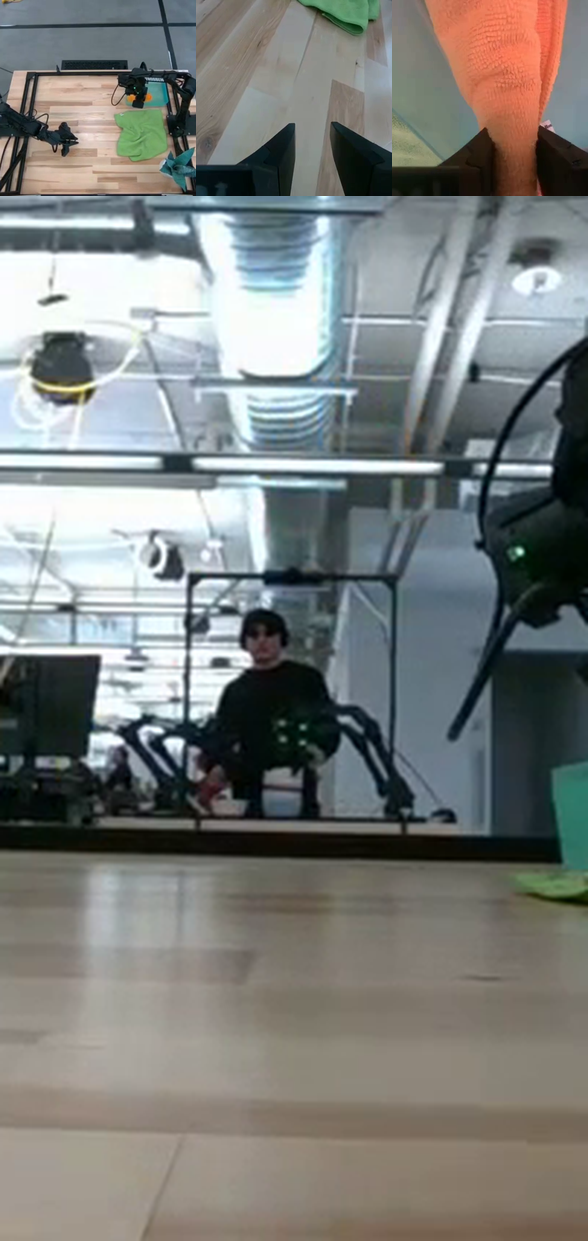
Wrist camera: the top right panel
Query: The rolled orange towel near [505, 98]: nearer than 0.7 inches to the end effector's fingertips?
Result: no
